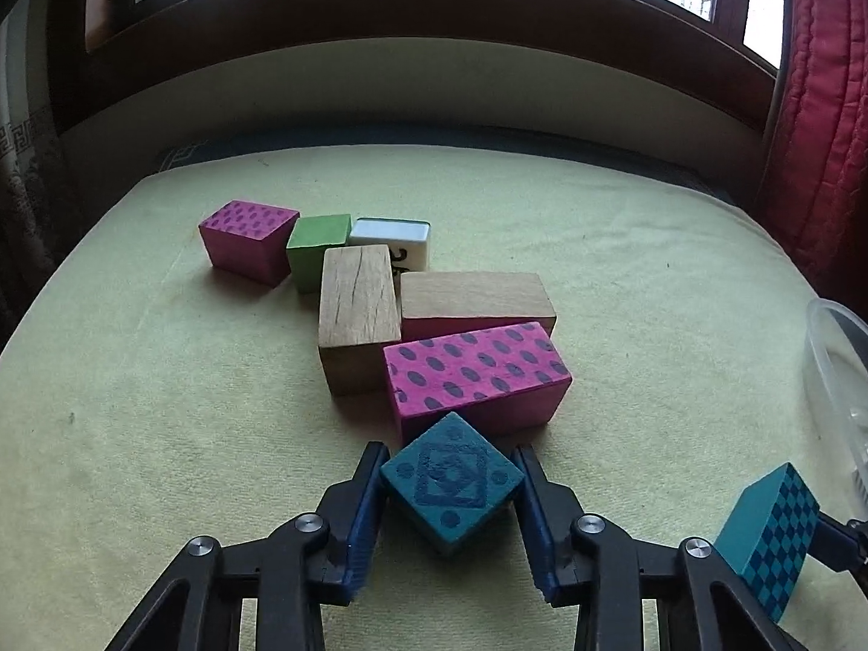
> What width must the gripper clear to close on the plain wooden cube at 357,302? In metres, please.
approximately 0.029 m
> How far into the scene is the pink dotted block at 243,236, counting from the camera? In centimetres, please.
approximately 16.0 cm
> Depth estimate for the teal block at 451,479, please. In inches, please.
approximately 3.8 in
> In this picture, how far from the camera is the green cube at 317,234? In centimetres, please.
approximately 16.3 cm
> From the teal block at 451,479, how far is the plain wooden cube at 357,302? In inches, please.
approximately 2.9 in
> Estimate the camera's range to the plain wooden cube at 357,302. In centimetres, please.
approximately 13.5 cm
